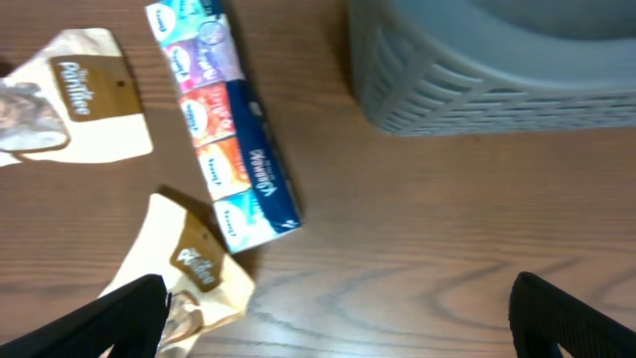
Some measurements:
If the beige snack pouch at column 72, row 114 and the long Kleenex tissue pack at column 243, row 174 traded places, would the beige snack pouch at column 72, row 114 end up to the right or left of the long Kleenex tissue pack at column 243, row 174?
Right
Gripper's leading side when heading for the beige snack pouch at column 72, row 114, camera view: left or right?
Left
